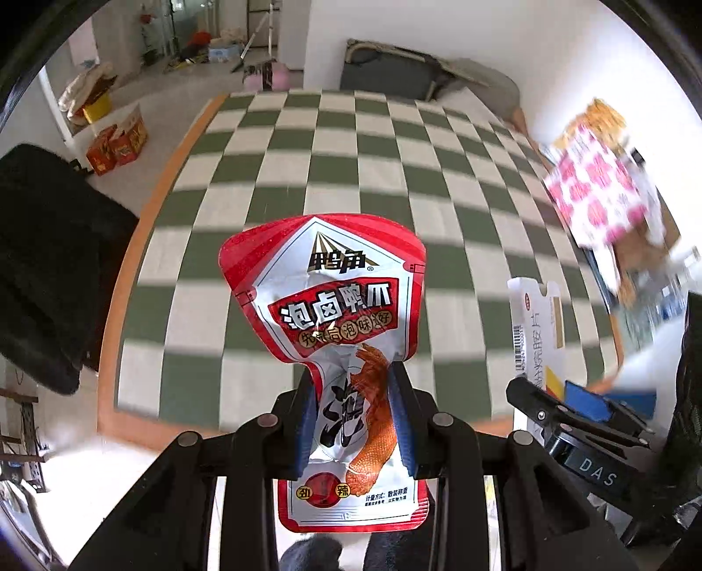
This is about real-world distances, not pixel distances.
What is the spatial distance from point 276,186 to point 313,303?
13.12 inches

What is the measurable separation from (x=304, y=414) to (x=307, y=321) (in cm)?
3.5

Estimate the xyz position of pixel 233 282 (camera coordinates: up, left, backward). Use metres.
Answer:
(0.006, 0.044, -0.092)

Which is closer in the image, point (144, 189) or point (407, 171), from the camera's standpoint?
point (407, 171)

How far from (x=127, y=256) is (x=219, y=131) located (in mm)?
301

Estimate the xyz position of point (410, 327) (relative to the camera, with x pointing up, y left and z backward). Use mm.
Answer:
(-12, -24, -110)

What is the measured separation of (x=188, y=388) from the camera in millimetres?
246

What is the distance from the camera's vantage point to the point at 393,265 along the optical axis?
99mm

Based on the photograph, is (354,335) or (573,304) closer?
(354,335)

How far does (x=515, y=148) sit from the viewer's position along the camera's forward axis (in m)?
0.56

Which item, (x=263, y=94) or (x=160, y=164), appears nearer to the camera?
(x=263, y=94)

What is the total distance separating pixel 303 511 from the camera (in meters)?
0.08

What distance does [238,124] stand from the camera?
0.42 m

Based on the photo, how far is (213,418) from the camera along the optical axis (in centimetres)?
24.0

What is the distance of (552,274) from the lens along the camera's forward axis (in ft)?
1.29

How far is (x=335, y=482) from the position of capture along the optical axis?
0.298 ft

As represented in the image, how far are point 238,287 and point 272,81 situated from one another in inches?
56.96

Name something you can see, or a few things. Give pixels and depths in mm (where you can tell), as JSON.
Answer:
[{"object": "black chair", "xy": [48, 264]}, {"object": "checkered table", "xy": [351, 166], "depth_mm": 405}, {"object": "medicine box", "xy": [537, 334]}]
